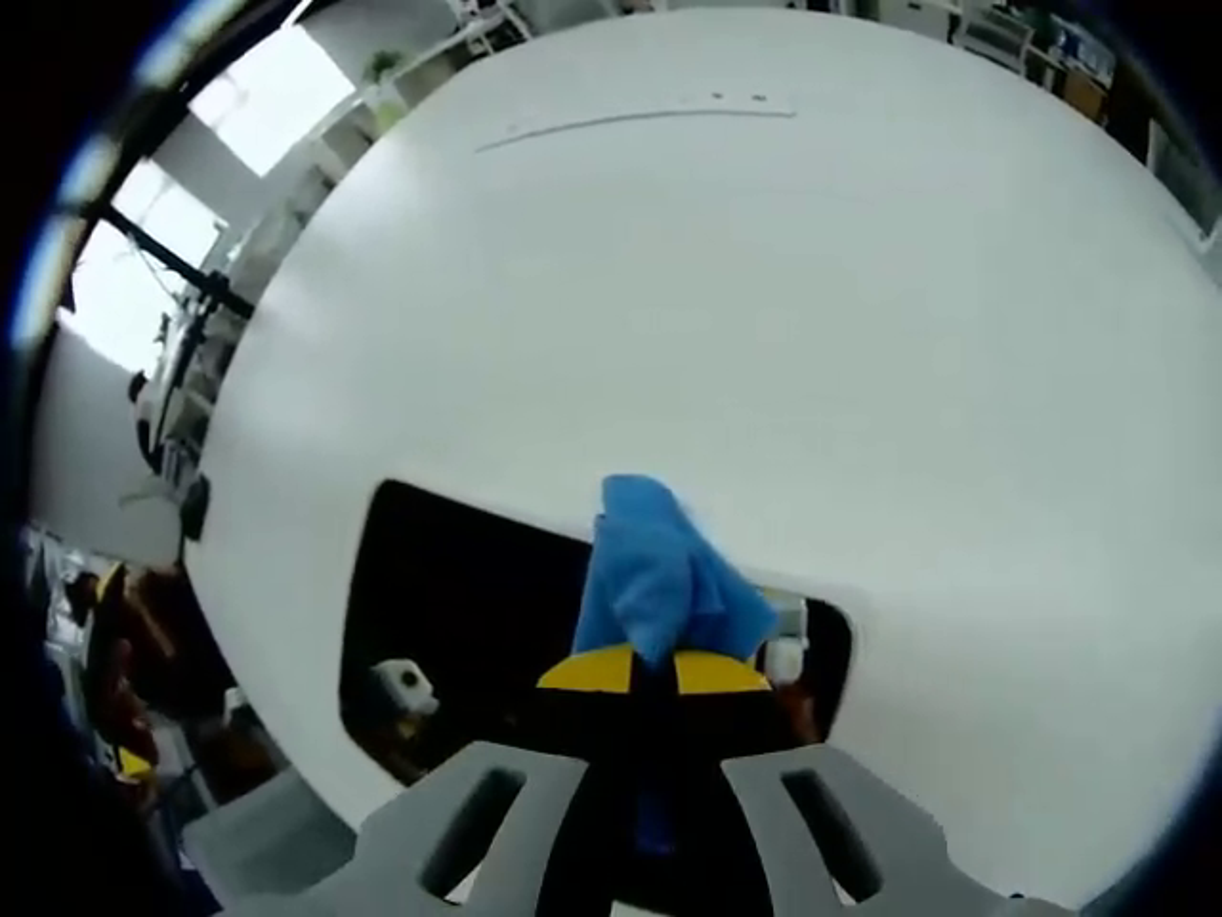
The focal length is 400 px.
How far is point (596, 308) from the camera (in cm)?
18.1
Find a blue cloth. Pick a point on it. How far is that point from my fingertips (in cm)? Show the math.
Where the fingertips would meet: pixel (667, 631), depth ≈ 12.8 cm
Blue cloth: pixel (663, 593), depth ≈ 10.3 cm
Ahead = object depth − fingertip depth = 10.3 − 12.8 = -2.5 cm
Right of the fingertips ≈ -0.3 cm
Down from the fingertips ≈ -2.2 cm
Distance = √(ahead² + right² + down²) = √((-2.5)² + (-0.3)² + (-2.2)²) = 3.3 cm
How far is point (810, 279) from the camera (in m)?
0.157
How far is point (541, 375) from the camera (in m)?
0.178
